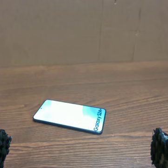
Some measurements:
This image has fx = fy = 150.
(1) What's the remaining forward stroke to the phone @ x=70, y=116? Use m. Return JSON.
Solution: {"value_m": 0.206}
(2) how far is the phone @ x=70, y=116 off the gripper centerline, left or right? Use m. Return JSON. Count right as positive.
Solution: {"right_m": -0.027}
